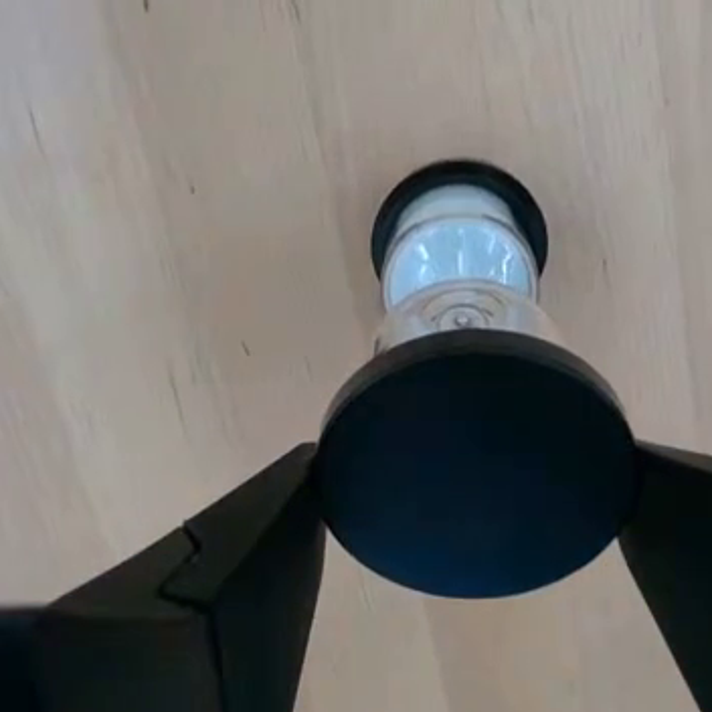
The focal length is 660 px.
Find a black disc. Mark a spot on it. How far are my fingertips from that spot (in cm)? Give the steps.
Where the fingertips would meet: at (477, 471), depth ≈ 10.9 cm
Black disc: at (478, 458), depth ≈ 8.9 cm
Ahead = object depth - fingertip depth = 8.9 - 10.9 = -2.0 cm
Right of the fingertips ≈ -0.2 cm
Down from the fingertips ≈ -0.5 cm
Straight-line distance = √(ahead² + right² + down²) = √((-2.0)² + (-0.2)² + (-0.5)²) = 2.1 cm
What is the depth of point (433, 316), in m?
0.104
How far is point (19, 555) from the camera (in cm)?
20.8
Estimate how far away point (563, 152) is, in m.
0.180
